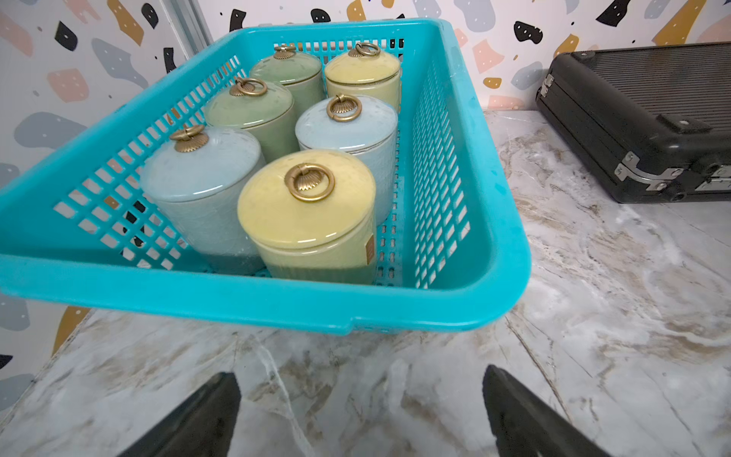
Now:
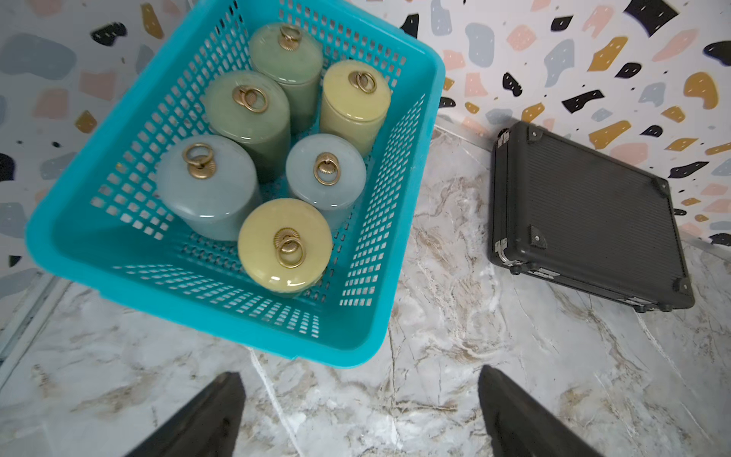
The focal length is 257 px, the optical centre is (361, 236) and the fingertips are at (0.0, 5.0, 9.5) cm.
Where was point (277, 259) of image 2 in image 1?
[295, 197]
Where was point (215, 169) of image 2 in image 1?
[207, 140]
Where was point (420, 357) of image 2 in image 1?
[600, 368]
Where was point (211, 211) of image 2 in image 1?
[205, 186]
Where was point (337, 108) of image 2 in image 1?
[344, 82]
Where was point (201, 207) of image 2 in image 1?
[192, 184]
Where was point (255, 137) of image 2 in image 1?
[257, 120]
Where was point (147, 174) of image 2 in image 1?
[140, 191]
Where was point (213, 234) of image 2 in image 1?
[224, 244]
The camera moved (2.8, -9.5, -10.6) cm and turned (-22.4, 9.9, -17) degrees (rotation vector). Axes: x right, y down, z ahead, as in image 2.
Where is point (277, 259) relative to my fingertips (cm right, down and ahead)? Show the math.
In image 1: (295, 197)
Lens distortion: small
Corrected for the turn = (295, 197) rotated by (22.4, -9.9, 17) degrees = (264, 44)
Disparity in y = 44 - 259 = -215 px
Pixels from centre = 44 - 236 = -192 px
Depth = (focal length * move down - pixels from centre * move ahead) / disparity = (257 * (-9.5) - (-192) * (-10.6)) / (-215) = (-2441.5 - 2035.2) / (-215) = -4476.7 / (-215) = 20.8 cm
Right of the camera = (x - centre x) * depth / focal length = (277 - 361) * 20.8 / 257 = -6.8 cm
Down from the camera = (y - centre y) * depth / focal length = (259 - 236) * 20.8 / 257 = 1.9 cm
Offset = (right, down, depth) - fingertips = (-6.8, 1.9, 20.8) - (0.0, 5.0, 9.5) = (-6.8, -3.1, 11.3) cm
Is that point where the fingertips would close? no
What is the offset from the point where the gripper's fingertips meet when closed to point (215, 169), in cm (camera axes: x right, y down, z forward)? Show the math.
In image 1: (207, 140)
Lens distortion: small
Corrected for the turn = (207, 140) rotated by (22.4, -9.9, 17) degrees = (141, -113)
Disparity in y = -113 - 169 = -282 px
Pixels from centre = -113 - 236 = -349 px
Depth = (focal length * move down - pixels from centre * move ahead) / disparity = (257 * (-9.5) - (-349) * (-10.6)) / (-282) = (-2441.5 - 3699.4) / (-282) = -6140.9 / (-282) = 21.8 cm
Right of the camera: about -12.4 cm
Down from the camera: about -5.4 cm
Offset = (right, down, depth) - fingertips = (-12.4, -5.4, 21.8) - (0.0, 5.0, 9.5) = (-12.4, -10.4, 12.3) cm
Is that point where the fingertips would close? no
